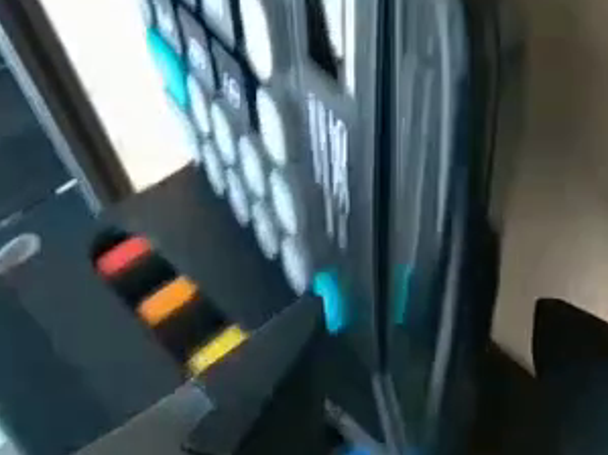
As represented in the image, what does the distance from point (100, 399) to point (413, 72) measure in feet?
0.386

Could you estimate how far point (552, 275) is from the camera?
0.413ft

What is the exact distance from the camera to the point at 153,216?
0.642 feet

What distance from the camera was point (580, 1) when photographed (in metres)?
0.086

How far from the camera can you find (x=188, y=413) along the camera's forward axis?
68mm

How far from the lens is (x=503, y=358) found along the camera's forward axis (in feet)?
0.500

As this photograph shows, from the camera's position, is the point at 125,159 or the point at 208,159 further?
the point at 125,159

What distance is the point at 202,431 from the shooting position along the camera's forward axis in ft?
0.212

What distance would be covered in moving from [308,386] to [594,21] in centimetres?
6.3

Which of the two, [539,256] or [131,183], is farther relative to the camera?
[131,183]

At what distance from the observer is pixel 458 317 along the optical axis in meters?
0.090

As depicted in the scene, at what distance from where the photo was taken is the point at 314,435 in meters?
0.094

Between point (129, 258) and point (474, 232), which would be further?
point (129, 258)

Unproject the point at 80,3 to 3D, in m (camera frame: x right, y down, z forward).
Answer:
(-0.085, -0.086, 0.260)

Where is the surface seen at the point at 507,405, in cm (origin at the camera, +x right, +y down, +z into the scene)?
(4.6, 4.0, 14.5)

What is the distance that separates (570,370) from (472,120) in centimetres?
3.9

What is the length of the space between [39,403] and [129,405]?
0.022 metres

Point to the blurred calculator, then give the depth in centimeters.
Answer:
(371, 189), 9.9 centimeters
